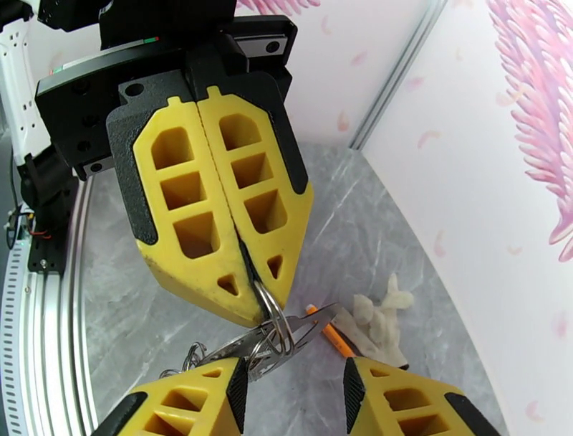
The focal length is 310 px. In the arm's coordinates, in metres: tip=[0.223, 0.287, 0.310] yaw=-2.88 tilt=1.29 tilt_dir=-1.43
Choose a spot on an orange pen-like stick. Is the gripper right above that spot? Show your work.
Orange pen-like stick: pixel (336, 339)
Going straight down, the gripper lands at: (201, 424)
Error right in the image ~ 0.183 m
Error up in the image ~ 0.147 m
Image right, in the arm's axes = (cos(yaw), sin(yaw)) = (cos(-2.88), sin(-2.88)) = (-0.966, -0.259)
Image up, in the arm's axes = (-sin(yaw), cos(yaw)) = (0.259, -0.966)
Move = error right * image right + error up * image up = 0.183 * (-0.966, -0.259) + 0.147 * (0.259, -0.966) = (-0.139, -0.189) m
Target = tip + move = (0.223, 0.287) + (-0.139, -0.189) = (0.084, 0.098) m
Distance to move = sqrt((-0.139)**2 + (-0.189)**2) = 0.235 m
Lined up (within 0.02 m)? 0.235 >= 0.02, so no
